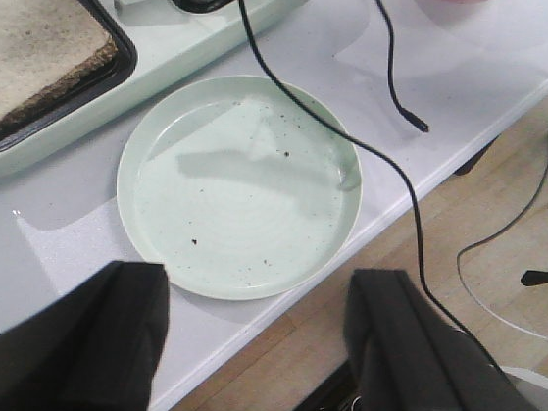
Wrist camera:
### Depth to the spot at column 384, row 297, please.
Roughly 10.1 cm.

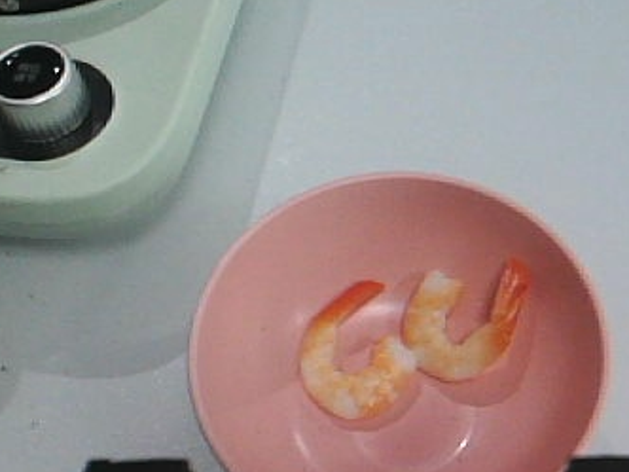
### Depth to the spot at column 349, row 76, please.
Roughly 44.3 cm.

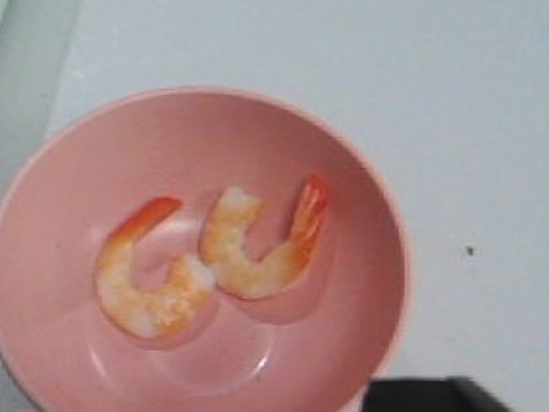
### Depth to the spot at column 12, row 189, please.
Roughly 30.3 cm.

